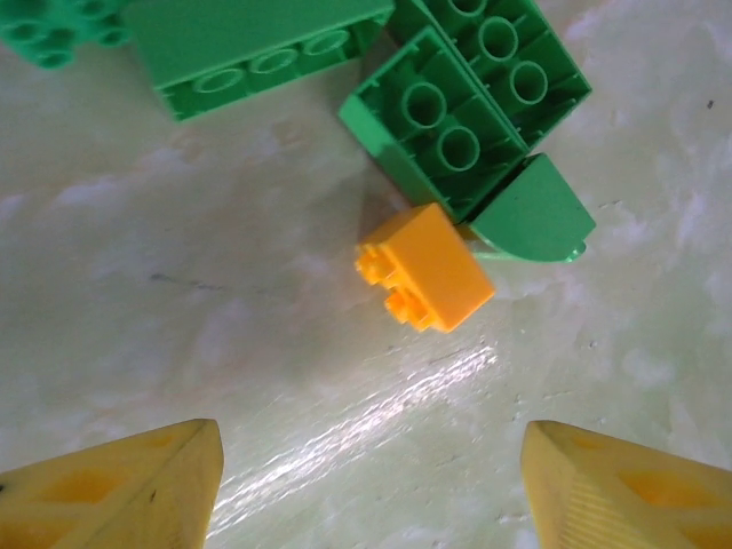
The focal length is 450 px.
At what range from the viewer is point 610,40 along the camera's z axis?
16.9 cm

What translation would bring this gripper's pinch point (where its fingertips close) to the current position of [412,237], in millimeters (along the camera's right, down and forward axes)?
(11, -40, 25)

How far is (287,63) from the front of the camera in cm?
12.7

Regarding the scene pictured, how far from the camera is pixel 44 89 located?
0.123m

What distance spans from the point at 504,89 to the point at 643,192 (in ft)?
0.269

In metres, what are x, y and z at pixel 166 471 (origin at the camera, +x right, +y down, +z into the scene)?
(-0.032, 0.032, 0.071)

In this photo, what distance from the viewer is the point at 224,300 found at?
0.455 ft

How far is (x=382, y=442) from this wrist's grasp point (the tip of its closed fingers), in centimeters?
6.6

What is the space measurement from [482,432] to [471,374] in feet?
0.074

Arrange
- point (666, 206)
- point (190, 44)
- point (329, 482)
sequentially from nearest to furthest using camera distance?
1. point (190, 44)
2. point (329, 482)
3. point (666, 206)

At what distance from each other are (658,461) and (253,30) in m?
0.121

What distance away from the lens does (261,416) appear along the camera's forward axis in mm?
144

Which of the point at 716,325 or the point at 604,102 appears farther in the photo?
the point at 716,325

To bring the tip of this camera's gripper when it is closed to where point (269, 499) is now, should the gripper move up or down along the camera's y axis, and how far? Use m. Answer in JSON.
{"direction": "down", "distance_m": 0.044}

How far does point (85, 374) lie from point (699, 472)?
147 mm

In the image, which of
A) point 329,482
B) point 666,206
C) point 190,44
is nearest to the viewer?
point 190,44

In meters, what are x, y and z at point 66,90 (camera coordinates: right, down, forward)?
(-0.084, -0.051, 0.125)

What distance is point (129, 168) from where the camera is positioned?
0.427ft

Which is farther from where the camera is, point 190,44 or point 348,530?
point 348,530

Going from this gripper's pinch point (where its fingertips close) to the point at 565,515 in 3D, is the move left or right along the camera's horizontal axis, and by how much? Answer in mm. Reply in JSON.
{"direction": "right", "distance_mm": 33}

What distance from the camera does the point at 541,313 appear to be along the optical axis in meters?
0.168

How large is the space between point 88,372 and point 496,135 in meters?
0.140

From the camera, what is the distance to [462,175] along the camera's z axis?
139 mm

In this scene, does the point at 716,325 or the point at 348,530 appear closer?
the point at 348,530

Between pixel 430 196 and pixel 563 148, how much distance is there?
69 mm

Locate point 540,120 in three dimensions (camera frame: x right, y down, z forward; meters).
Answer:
(0.056, -0.049, 0.143)

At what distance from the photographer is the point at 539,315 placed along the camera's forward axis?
168 mm
